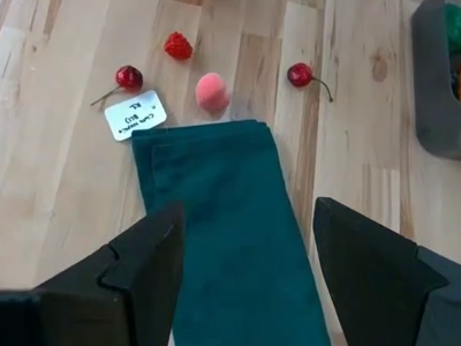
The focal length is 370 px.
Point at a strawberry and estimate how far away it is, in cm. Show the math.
Position in the image: (179, 46)
Edge pixels: (168, 37), (189, 58)
Apparent size = √((189 - 168)² + (58 - 37)²) = 30 px
Physical size ≈ 2.7 cm
Distance = focal length · physical size / apparent size = 370 · 2.7 / 30 = 33.3 cm
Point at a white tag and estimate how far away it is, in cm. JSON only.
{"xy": [135, 114], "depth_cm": 33.8}
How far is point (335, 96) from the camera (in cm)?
38.1
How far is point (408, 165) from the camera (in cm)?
37.3
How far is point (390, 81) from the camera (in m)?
0.398
